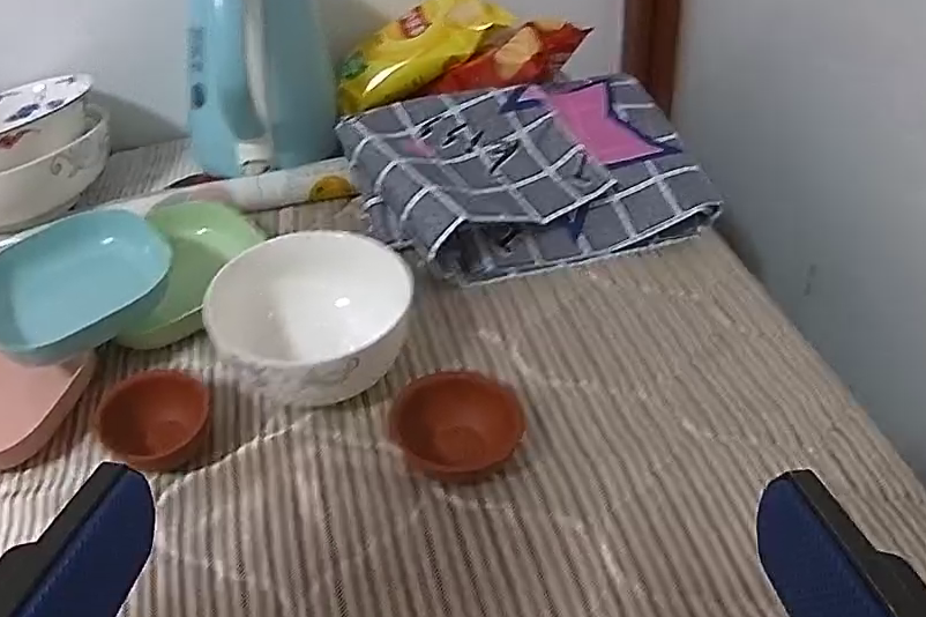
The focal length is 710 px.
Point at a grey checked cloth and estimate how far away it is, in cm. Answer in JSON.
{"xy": [502, 183], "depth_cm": 55.0}
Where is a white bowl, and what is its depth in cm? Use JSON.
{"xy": [311, 312], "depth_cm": 45.3}
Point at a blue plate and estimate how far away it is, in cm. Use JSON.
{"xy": [67, 287], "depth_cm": 45.7}
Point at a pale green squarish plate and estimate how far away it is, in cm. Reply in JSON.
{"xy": [208, 235], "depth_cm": 54.4}
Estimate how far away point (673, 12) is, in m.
0.746
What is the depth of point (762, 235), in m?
0.677
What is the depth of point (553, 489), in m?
0.363
